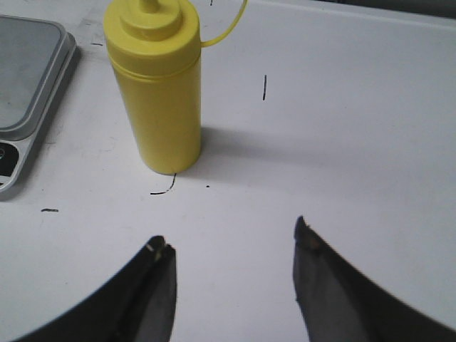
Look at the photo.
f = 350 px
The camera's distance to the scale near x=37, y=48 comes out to 36.9 cm.
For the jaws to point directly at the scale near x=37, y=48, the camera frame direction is up.
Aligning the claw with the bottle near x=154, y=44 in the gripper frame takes 4.7 cm left and 6.3 cm up.
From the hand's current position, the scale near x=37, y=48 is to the left.
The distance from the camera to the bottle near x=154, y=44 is 21.4 cm.
